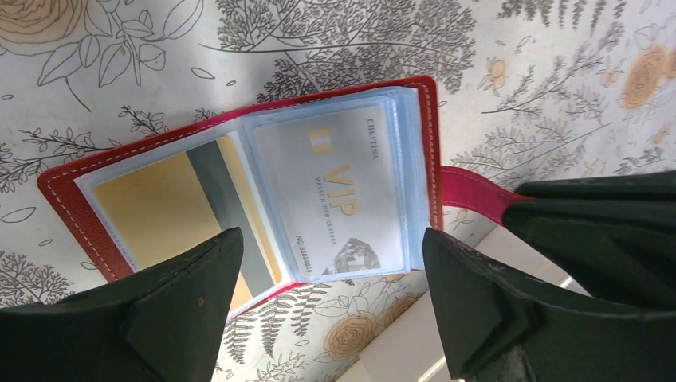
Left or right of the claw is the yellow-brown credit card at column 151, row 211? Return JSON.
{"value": "left"}
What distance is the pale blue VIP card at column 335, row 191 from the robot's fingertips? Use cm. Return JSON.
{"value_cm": 2.0}
